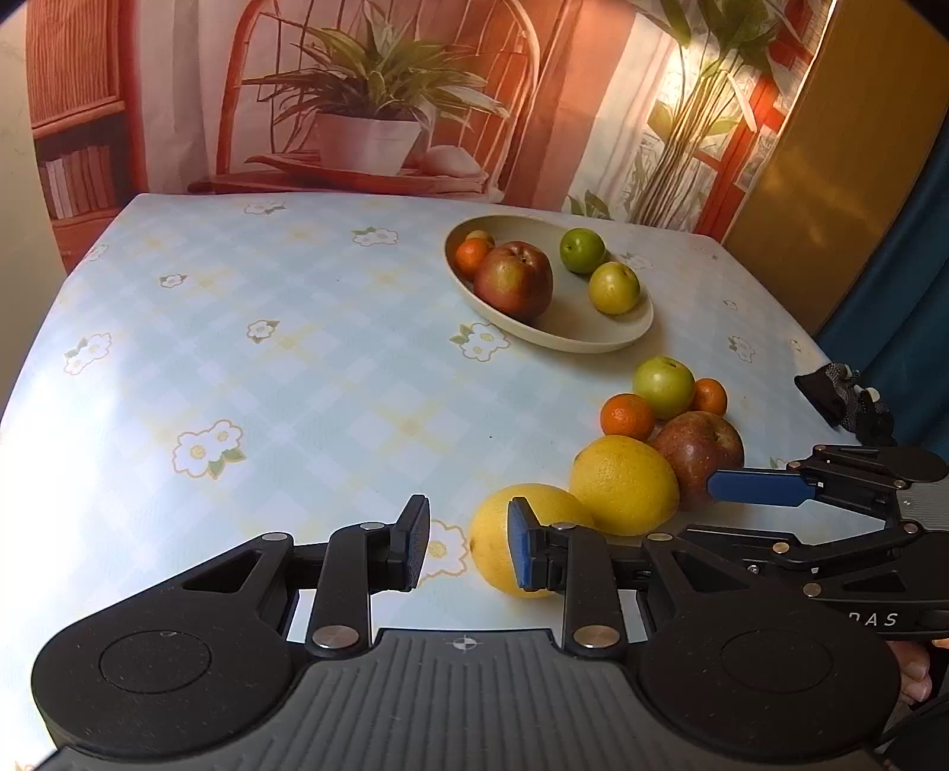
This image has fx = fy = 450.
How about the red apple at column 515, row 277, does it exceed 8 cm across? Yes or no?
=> no
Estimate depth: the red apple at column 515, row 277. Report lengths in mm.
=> roughly 302 mm
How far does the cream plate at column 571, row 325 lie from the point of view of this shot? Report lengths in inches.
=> roughly 14.3 in
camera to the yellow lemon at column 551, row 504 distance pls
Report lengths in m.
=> roughly 0.191 m
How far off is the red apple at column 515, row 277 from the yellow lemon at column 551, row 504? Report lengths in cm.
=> roughly 17.2 cm
